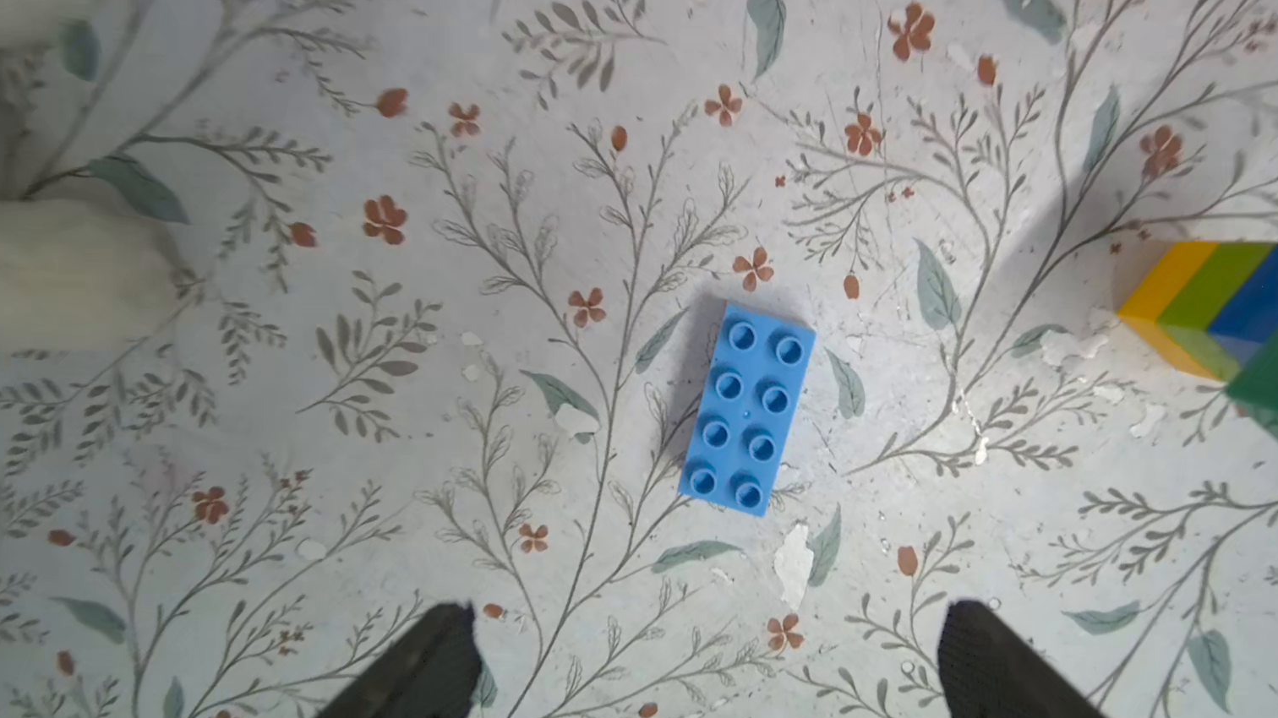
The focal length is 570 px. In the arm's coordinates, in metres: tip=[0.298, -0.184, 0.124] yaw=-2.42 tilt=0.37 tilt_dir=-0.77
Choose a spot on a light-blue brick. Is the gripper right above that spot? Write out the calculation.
Light-blue brick: pixel (746, 407)
Going straight down, the gripper lands at: (732, 440)
Gap right in the image: about 0.005 m
Gap up in the image: about 0.010 m
Image right, in the arm's axes = (cos(yaw), sin(yaw)) = (cos(-2.42), sin(-2.42)) = (-0.751, -0.661)
Image up, in the arm's axes = (-sin(yaw), cos(yaw)) = (0.661, -0.751)
Move = gap right * image right + gap up * image up = 0.005 * (-0.751, -0.661) + 0.010 * (0.661, -0.751) = (0.003, -0.011) m
Target = tip + move = (0.298, -0.184) + (0.003, -0.011) = (0.301, -0.195) m
Length of the move = sqrt(0.003^2 + (-0.011)^2) = 0.011 m
Lined up (within 0.02 m)? 0.011 < 0.02, so yes
